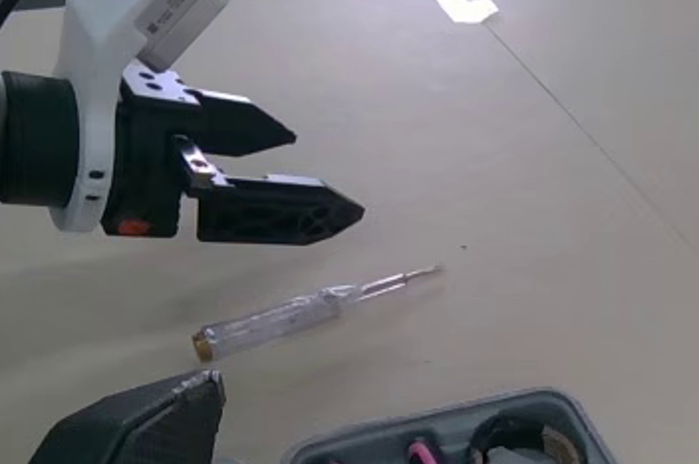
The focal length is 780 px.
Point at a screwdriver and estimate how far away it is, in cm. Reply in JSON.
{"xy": [298, 312], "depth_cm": 36.8}
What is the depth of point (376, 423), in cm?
29.7
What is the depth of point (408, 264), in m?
0.40
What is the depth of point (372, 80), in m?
0.57
